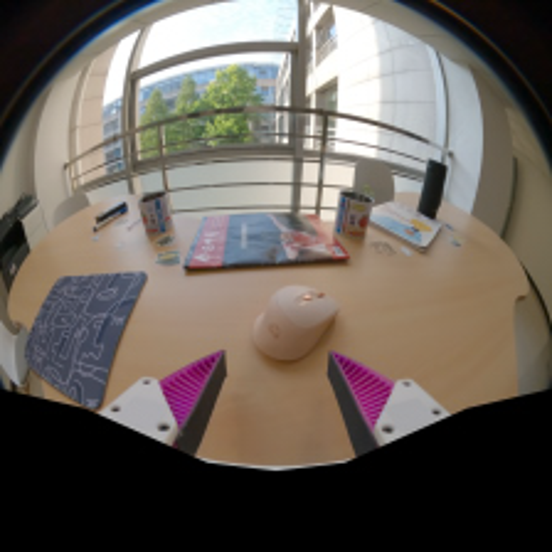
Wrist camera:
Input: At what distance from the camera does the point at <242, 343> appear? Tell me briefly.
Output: The estimated depth of the point at <242, 343> from the camera is 0.234 m.
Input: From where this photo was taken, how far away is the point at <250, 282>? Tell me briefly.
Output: The camera is separated from the point at <250, 282> by 0.316 m.
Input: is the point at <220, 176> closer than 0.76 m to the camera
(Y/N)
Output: N
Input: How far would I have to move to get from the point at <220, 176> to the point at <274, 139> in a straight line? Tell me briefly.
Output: The 3D distance between the point at <220, 176> and the point at <274, 139> comes to 0.544 m.
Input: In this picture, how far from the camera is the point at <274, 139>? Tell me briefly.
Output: The point at <274, 139> sits 1.490 m from the camera.
